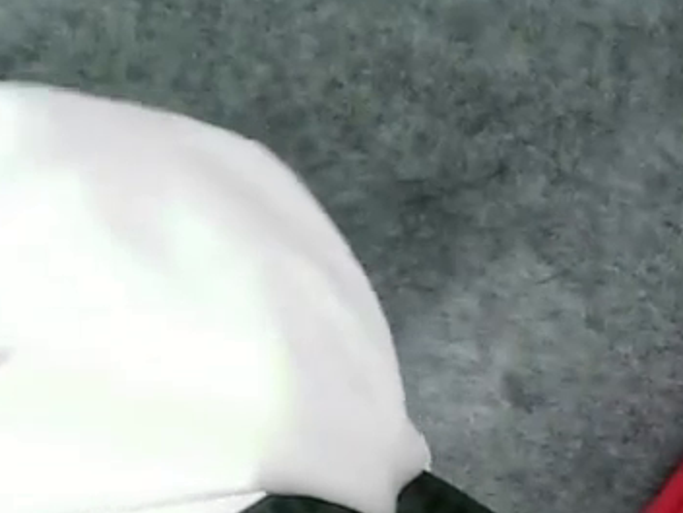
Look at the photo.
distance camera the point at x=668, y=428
195 millimetres
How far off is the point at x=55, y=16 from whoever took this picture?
188 millimetres
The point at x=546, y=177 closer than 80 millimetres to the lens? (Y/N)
N
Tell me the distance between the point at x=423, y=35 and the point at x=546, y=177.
38 millimetres
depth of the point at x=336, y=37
182 millimetres
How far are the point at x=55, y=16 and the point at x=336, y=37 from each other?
56 millimetres
